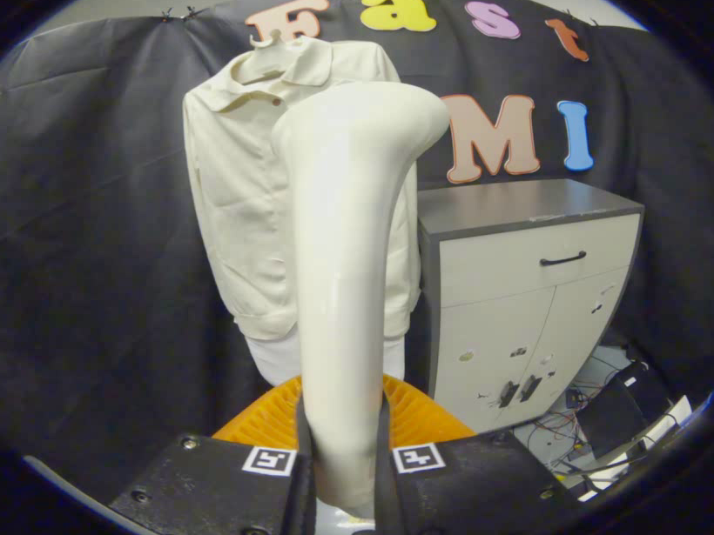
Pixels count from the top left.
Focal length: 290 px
> Guess how far the garment steamer at (346, 286) is from the lens. Give it in centimeters.
About 9.9 cm
> depth from camera for the surface at (117, 310)
Give it in centimeters.
About 44.6 cm
> Does the surface at (421, 76) lie farther from the camera than the surface at (268, 198)?
Yes
> Looking at this photo, what's the depth of the surface at (198, 244) in centimeters?
About 63.0 cm
> If you stretched a string from the garment steamer at (346, 286) straight to the surface at (117, 310), how long would it be in centimeters?
About 62.8 cm
> How far off is the surface at (361, 362) from whoever took this picture in centimeters?
About 9.8 cm
